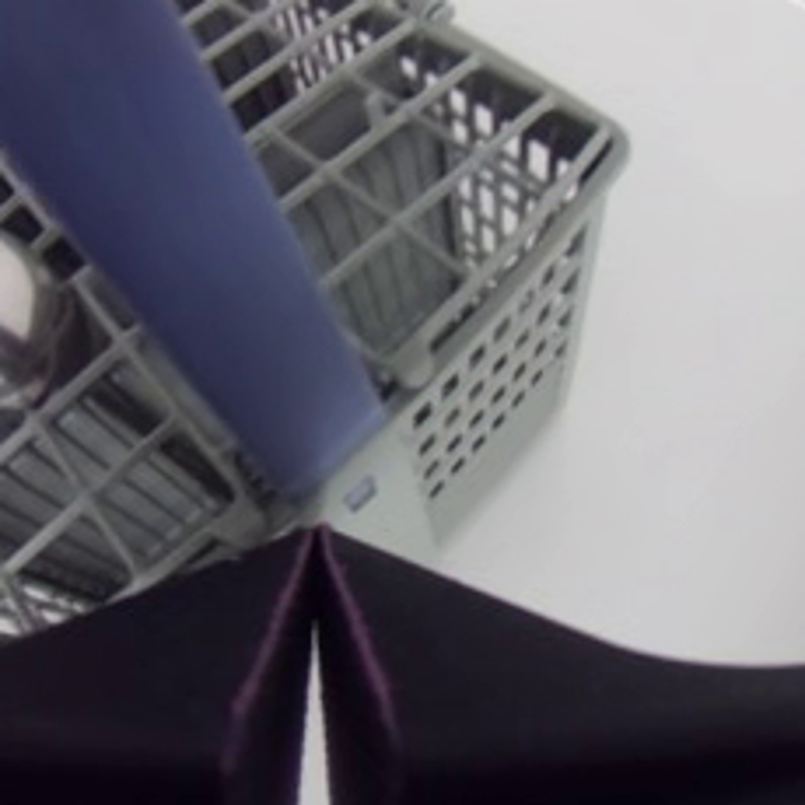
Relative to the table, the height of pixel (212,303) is 6.5 in.
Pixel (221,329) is 6.4 in above the table.
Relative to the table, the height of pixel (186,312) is 6.5 in.
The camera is 8.7 in above the table.
